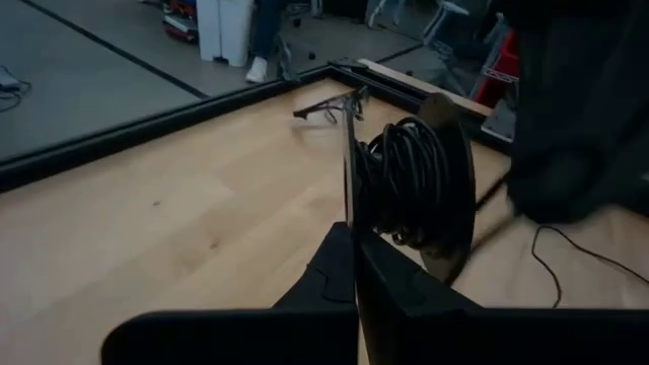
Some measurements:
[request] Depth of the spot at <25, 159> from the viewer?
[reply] Approximately 27.5 cm
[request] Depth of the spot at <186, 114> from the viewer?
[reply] Approximately 38.7 cm
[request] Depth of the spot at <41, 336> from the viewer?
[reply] Approximately 19.0 cm
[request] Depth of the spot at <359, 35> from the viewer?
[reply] Approximately 354.1 cm
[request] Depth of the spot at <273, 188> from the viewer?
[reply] Approximately 33.5 cm
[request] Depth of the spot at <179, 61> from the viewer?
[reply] Approximately 250.1 cm
